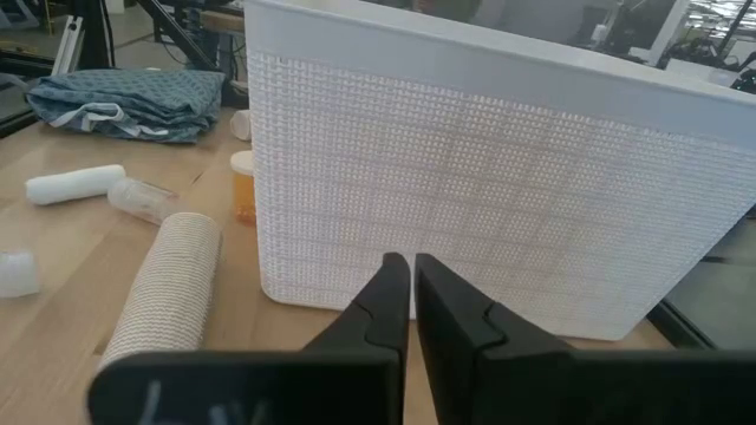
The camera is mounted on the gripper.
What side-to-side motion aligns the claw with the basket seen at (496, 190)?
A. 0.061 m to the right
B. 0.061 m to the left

A

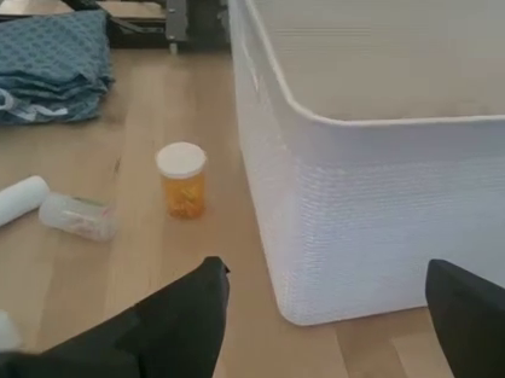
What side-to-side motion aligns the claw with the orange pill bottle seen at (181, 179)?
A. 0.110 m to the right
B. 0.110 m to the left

B

